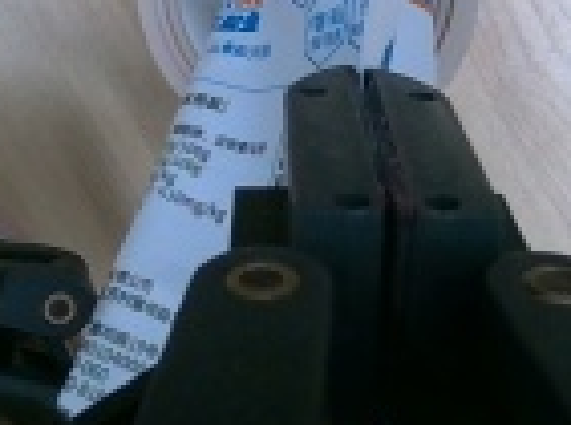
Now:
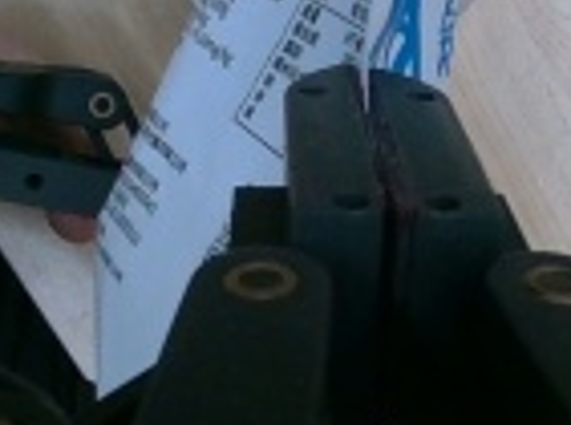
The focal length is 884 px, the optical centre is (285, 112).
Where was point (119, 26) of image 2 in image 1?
[98, 90]
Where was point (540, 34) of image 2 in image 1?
[505, 109]
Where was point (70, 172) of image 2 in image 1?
moved
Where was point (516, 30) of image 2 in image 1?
[482, 104]
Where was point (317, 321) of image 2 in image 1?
on the gripper
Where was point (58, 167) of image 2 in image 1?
moved
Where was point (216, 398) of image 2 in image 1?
on the gripper
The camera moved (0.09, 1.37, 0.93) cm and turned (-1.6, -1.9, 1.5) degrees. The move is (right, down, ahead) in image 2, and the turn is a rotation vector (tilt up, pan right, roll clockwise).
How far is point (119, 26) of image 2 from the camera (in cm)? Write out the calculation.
Same point in image 1: (98, 90)
Lens distortion: small
With the camera's turn undone = (98, 90) rotated by (1.6, 1.9, -1.5) degrees = (127, 70)
Disparity in y = 70 - 26 = 44 px
Pixels from centre = 70 - 112 = -42 px
Depth = (focal length × move down - pixels from centre × move ahead) / disparity = (884 × 1.37 - (-42) × 0.93) / 44 = (1211.08 - (-39.06)) / 44 = 1250.14 / 44 = 28.4 cm
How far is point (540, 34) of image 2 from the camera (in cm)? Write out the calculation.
Same point in image 1: (505, 109)
Lens distortion: small
With the camera's turn undone = (505, 109) rotated by (1.6, 1.9, -1.5) degrees = (536, 78)
Disparity in y = 78 - 34 = 44 px
Pixels from centre = 78 - 112 = -34 px
Depth = (focal length × move down - pixels from centre × move ahead) / disparity = (884 × 1.37 - (-34) × 0.93) / 44 = (1211.08 - (-31.62)) / 44 = 1242.7 / 44 = 28.2 cm
